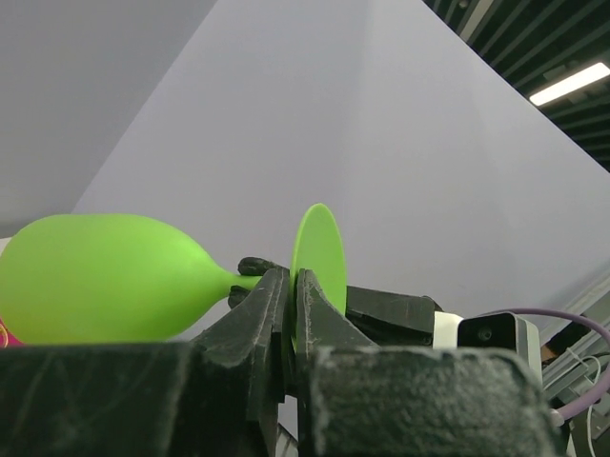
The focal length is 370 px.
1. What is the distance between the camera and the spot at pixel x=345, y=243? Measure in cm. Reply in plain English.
Looking through the camera, the spot at pixel x=345, y=243 is about 84.9 centimetres away.
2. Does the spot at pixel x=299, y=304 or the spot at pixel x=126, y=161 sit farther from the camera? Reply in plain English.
Out of the spot at pixel x=299, y=304 and the spot at pixel x=126, y=161, the one further from the camera is the spot at pixel x=126, y=161.
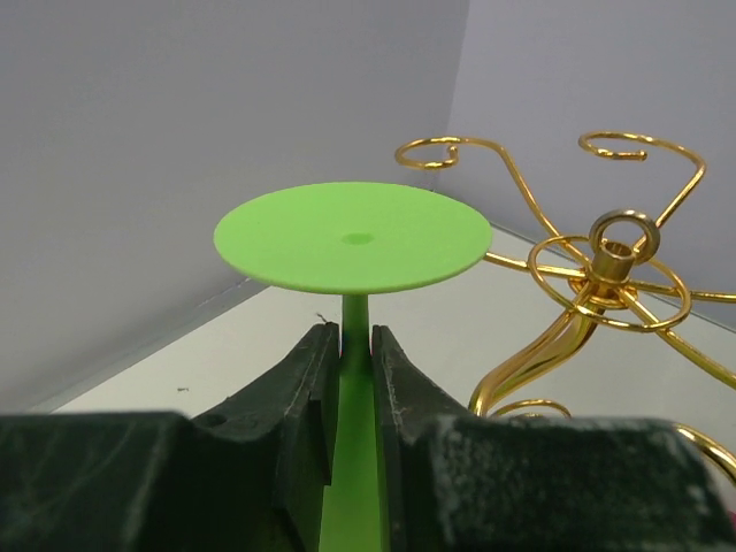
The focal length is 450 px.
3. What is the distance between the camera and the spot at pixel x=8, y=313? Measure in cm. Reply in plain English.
Looking through the camera, the spot at pixel x=8, y=313 is about 42.9 centimetres away.
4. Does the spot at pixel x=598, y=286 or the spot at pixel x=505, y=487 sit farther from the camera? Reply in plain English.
Out of the spot at pixel x=598, y=286 and the spot at pixel x=505, y=487, the one further from the camera is the spot at pixel x=598, y=286.
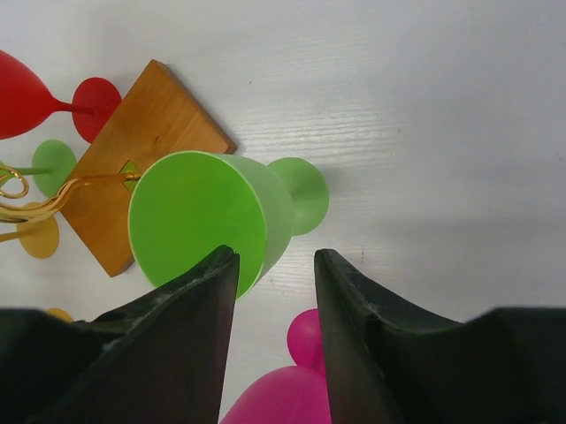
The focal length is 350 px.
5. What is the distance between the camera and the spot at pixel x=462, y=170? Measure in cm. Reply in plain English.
Looking through the camera, the spot at pixel x=462, y=170 is about 28.7 centimetres away.
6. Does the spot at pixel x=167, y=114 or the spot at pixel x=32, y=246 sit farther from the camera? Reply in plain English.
Out of the spot at pixel x=167, y=114 and the spot at pixel x=32, y=246, the one further from the camera is the spot at pixel x=32, y=246.
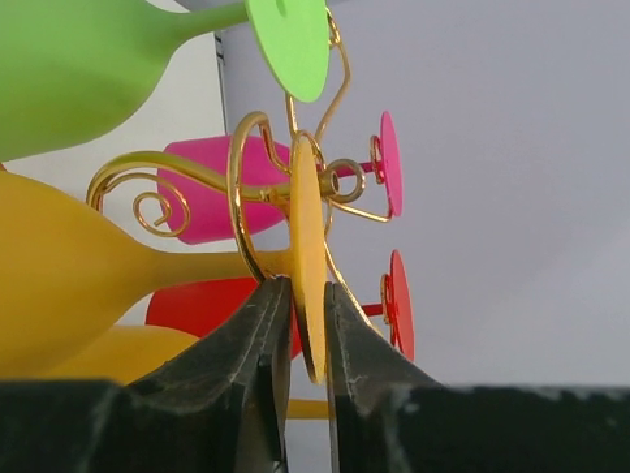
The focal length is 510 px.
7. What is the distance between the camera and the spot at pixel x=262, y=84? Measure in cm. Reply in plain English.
Looking through the camera, the spot at pixel x=262, y=84 is about 91.5 centimetres away.
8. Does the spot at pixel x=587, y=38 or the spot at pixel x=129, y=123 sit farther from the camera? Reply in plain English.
Out of the spot at pixel x=587, y=38 and the spot at pixel x=129, y=123, the one further from the camera is the spot at pixel x=587, y=38.
